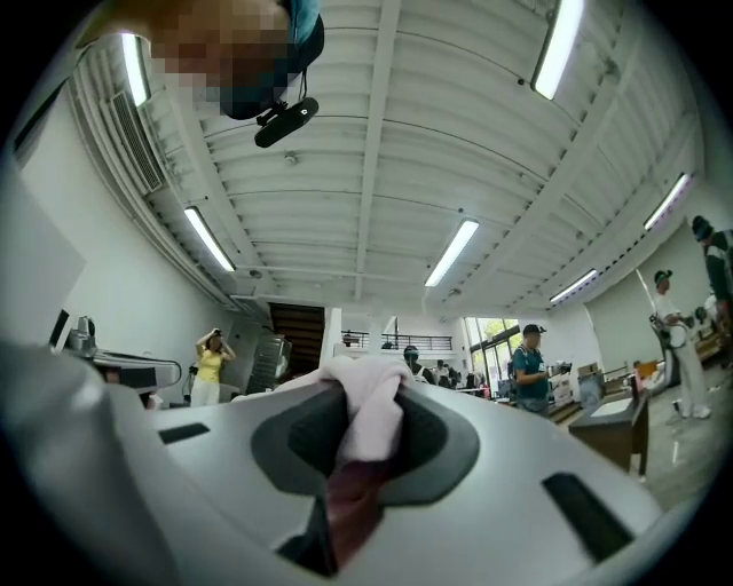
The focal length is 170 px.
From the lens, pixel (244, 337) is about 425.7 centimetres away.
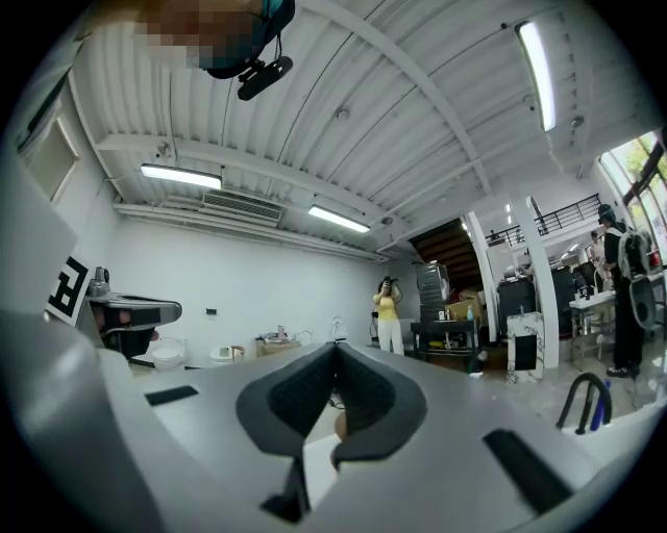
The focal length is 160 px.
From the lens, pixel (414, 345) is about 233.1 centimetres away.
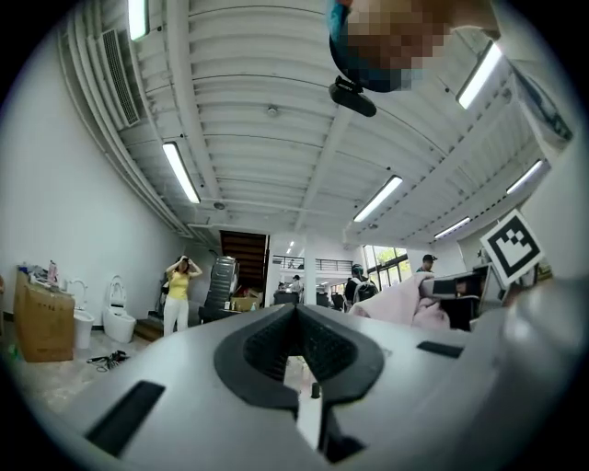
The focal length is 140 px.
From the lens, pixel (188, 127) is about 114.7 centimetres away.
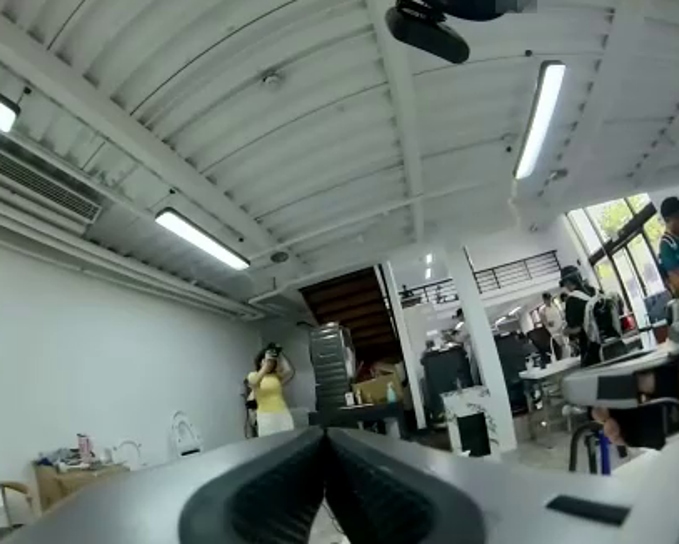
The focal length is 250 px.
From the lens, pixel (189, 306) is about 335.8 centimetres away.
